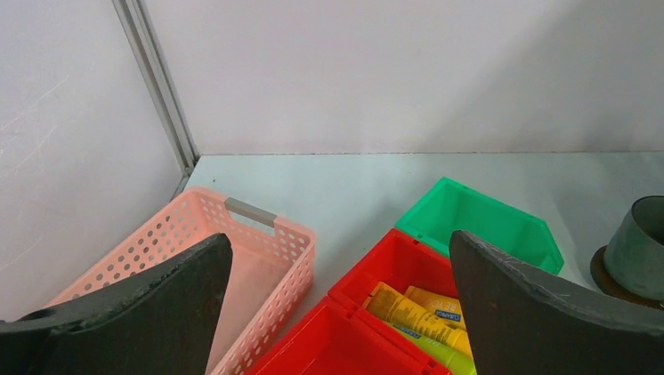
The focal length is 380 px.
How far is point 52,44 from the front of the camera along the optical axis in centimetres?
45.4

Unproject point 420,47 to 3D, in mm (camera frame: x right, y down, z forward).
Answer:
(138, -217, 593)

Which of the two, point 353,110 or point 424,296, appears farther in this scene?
point 353,110

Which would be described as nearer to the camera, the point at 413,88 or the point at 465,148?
the point at 413,88

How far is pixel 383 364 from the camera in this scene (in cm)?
37.2

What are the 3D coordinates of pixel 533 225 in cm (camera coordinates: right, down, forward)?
(24.6, 4.6, 45.6)

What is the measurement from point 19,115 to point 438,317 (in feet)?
1.61

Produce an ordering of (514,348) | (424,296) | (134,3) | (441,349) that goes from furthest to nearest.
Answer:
(134,3) > (424,296) > (441,349) > (514,348)

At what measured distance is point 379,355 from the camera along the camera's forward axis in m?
0.37

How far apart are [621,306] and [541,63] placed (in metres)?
0.62

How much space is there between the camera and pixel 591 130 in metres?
0.66

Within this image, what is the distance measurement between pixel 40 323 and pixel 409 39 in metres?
0.60

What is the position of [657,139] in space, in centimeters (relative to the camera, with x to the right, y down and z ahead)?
(57.8, -8.6, 65.7)

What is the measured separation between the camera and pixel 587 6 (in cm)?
53.6

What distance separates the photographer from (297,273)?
440mm

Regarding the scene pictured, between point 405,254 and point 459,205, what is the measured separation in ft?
0.40

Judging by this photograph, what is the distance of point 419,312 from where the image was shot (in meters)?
0.42

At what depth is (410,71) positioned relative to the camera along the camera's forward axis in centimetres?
61.7

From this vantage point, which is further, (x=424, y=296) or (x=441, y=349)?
(x=424, y=296)

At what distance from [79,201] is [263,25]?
358 millimetres

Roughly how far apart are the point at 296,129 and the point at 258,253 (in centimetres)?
25.9

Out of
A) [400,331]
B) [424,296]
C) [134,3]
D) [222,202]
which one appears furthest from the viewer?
[134,3]

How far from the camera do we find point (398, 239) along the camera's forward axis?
457 millimetres
